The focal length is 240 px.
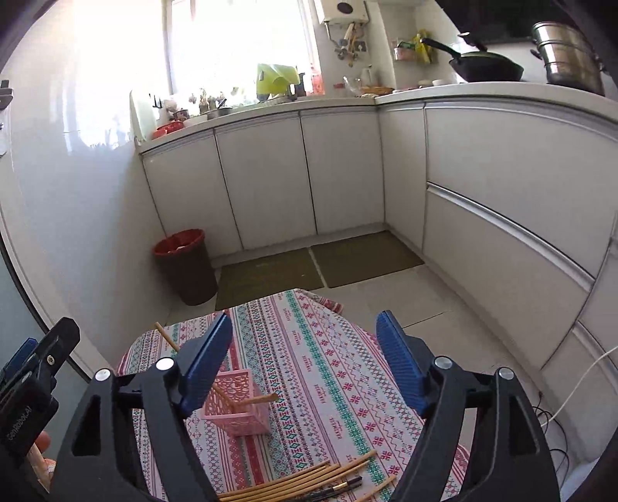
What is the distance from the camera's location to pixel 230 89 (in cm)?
129.2

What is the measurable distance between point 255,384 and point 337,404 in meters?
0.138

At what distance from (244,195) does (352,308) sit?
0.710 m

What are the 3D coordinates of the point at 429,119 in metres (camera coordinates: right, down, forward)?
(0.445, -0.488, 0.665)

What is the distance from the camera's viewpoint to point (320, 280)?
1.069 m

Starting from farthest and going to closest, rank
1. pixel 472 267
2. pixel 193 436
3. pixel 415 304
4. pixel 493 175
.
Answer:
pixel 415 304, pixel 472 267, pixel 493 175, pixel 193 436

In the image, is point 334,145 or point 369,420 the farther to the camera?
point 334,145

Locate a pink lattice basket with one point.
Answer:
(240, 411)

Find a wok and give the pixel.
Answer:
(487, 67)

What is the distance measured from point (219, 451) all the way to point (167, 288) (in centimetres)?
94.1

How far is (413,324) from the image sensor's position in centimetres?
75.0

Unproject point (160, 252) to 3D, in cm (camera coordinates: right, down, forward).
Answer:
(-67.0, -1.2, 95.6)

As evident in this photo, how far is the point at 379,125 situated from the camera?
1.031 meters

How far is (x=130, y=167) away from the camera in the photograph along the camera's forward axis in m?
0.792

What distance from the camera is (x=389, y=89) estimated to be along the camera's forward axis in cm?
107.3

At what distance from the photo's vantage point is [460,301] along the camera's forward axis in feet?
2.567

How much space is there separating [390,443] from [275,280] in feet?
2.994

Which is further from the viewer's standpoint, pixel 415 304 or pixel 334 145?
pixel 334 145

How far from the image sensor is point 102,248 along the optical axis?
58.1cm

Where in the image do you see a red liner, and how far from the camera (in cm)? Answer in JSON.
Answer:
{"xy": [168, 245], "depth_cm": 101.7}
